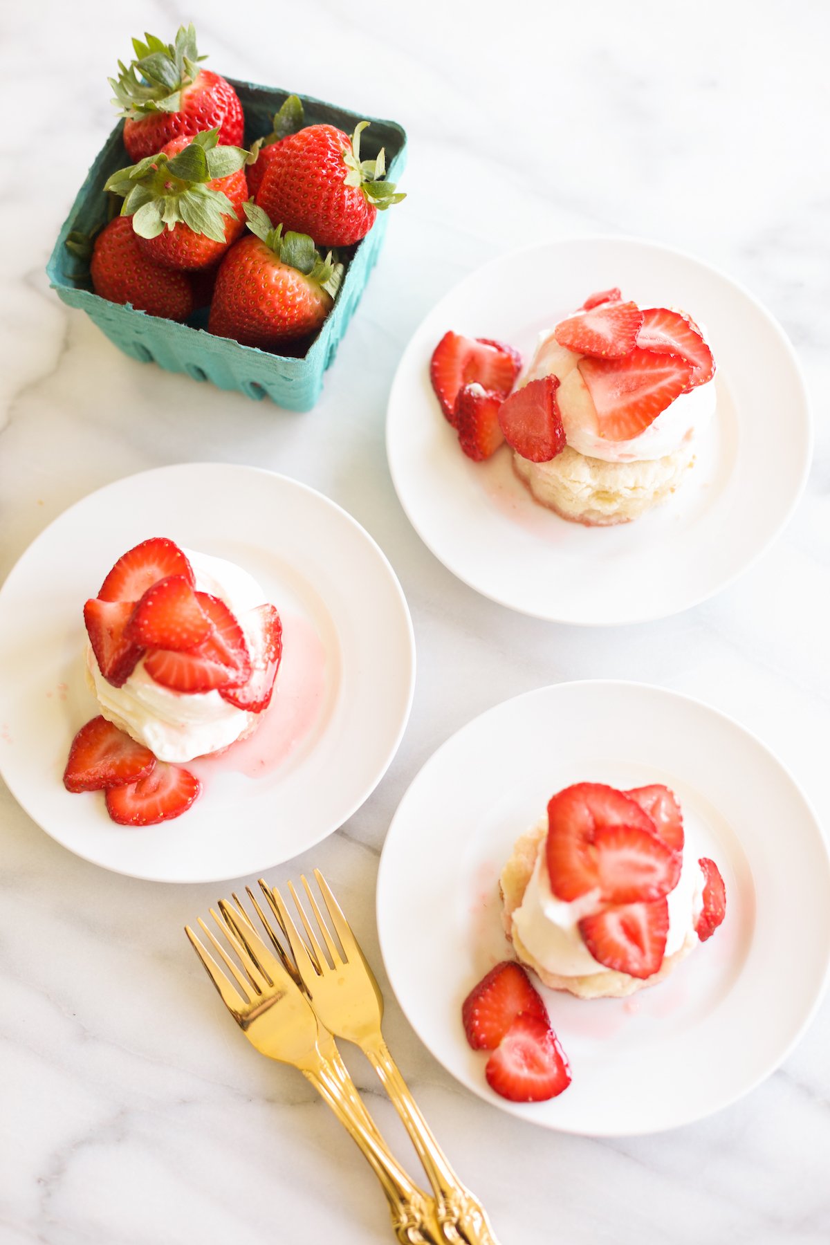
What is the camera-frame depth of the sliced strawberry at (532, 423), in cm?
83.7
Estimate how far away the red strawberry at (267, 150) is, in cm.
84.1
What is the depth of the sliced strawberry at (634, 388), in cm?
82.4
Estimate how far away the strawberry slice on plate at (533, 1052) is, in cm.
80.9
